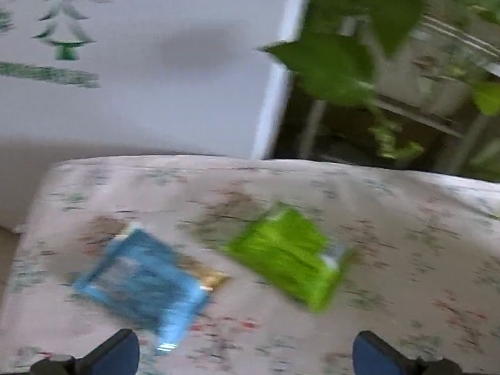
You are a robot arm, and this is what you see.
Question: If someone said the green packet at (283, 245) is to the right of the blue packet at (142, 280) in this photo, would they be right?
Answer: yes

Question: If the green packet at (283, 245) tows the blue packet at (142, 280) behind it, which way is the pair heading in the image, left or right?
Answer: right

